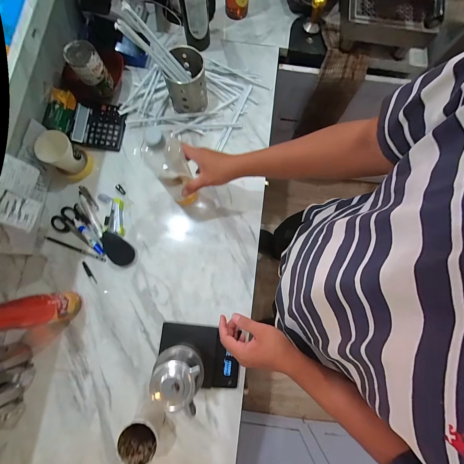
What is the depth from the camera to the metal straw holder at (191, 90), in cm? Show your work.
Edge pixels: (180, 45), (188, 113)
Real size across the line of sight ≈ 17.6 cm
Size in pixels = √((188 - 180)² + (113 - 45)²) = 68 px
Focal length ≈ 240 px
Depth = focal length · real size / size in pixels = 240 · 17.6 / 68 = 62.1 cm
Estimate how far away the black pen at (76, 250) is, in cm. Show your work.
Edge pixels: (45, 237), (106, 260)
Real size across the line of sight ≈ 16.1 cm
Size in pixels = √((106 - 45)² + (260 - 237)²) = 65 px
Depth = focal length · real size / size in pixels = 240 · 16.1 / 65 = 59.4 cm
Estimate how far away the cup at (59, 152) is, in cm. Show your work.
Edge pixels: (35, 140), (86, 162)
Real size across the line of sight ≈ 13.7 cm
Size in pixels = √((86 - 35)² + (162 - 140)²) = 56 px
Depth = focal length · real size / size in pixels = 240 · 13.7 / 56 = 58.7 cm
